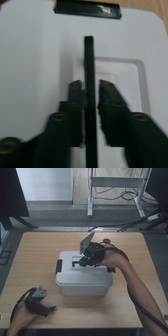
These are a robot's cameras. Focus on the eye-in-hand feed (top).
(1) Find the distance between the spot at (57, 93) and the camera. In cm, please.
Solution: around 13.4 cm
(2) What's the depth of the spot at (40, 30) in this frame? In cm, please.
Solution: around 15.4 cm
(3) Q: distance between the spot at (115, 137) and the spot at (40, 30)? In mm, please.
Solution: around 128 mm
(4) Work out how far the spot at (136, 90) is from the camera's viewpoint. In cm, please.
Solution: around 16.7 cm
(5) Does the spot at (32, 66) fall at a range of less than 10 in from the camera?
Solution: yes
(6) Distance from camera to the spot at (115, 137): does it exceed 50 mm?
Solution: yes
